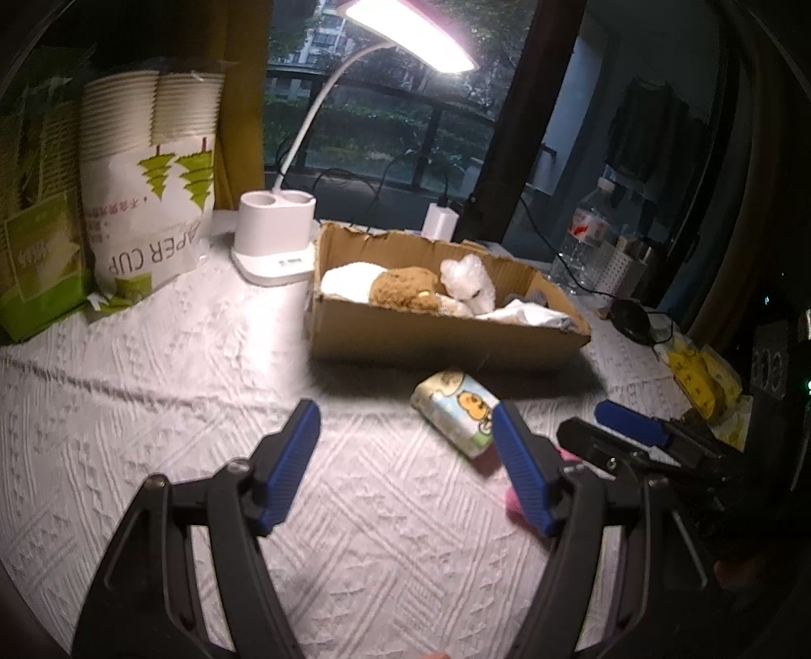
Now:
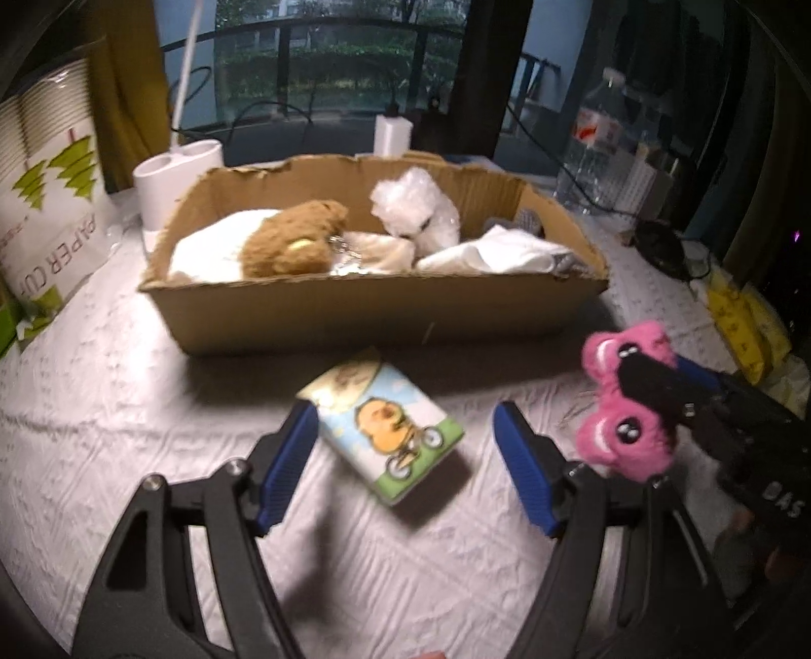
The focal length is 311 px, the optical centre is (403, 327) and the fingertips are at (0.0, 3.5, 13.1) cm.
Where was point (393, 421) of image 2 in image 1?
[478, 403]
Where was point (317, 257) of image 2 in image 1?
[436, 304]
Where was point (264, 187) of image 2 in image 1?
[364, 247]
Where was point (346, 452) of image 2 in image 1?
[452, 420]
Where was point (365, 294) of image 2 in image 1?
[456, 329]
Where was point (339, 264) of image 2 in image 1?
[442, 309]
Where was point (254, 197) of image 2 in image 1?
[355, 252]
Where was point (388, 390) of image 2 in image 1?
[471, 388]
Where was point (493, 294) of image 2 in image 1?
[526, 339]
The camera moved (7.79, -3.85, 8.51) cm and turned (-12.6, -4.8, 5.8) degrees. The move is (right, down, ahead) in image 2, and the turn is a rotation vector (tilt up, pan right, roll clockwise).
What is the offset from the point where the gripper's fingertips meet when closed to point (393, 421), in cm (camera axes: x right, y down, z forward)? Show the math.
In image 1: (478, 403)
Lens distortion: small
Corrected for the turn = (478, 403) rotated by (12.6, 4.8, -5.8) degrees = (508, 325)
Disparity in x = 508 − 393 = 115 px
Pixels from centre = 508 − 403 = 105 px
Depth = (focal length × move right − pixels from centre × move ahead) ÷ disparity = (311 × 7.79 − 105 × 8.51) ÷ 115 = (2422.69 − 893.55) ÷ 115 = 1529.14 ÷ 115 = 13.3 cm
Right of the camera ≈ -0.4 cm
Down from the camera ≈ 4.2 cm
Offset = (right, down, depth) − fingertips = (-0.4, 4.2, 13.3) − (0.0, 3.5, 13.1) = (-0.4, 0.7, 0.2) cm
If I closed now, would that point be between the fingertips? yes
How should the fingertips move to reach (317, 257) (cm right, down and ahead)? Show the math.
In image 1: (436, 304)
Lens distortion: small
Corrected for the turn = (436, 304) rotated by (12.6, 4.8, -5.8) degrees = (458, 227)
Disparity in x = 458 − 317 = 141 px
Pixels from centre = 458 − 403 = 55 px
Depth = (focal length × move right − pixels from centre × move ahead) ÷ disparity = (311 × 7.79 − 55 × 8.51) ÷ 141 = (2422.69 − 468.05) ÷ 141 = 1954.64 ÷ 141 = 13.9 cm
Right of the camera ≈ -4.0 cm
Down from the camera ≈ -3.2 cm
Offset = (right, down, depth) − fingertips = (-4.0, -3.2, 13.9) − (0.0, 3.5, 13.1) = (-4.0, -6.7, 0.8) cm
If I closed now, would that point be between the fingertips? no
